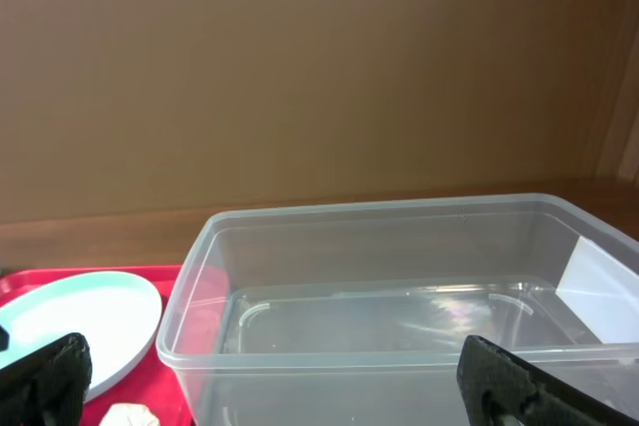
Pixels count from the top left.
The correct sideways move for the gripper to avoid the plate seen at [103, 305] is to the right.
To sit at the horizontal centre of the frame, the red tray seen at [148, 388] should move right.
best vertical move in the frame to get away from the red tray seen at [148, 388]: up
